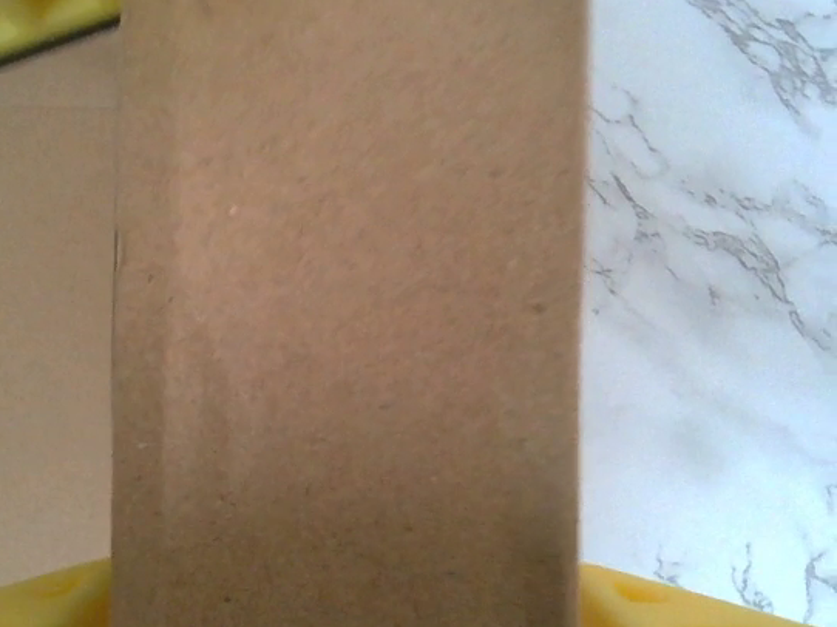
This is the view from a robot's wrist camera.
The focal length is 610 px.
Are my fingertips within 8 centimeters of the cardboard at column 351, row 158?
yes
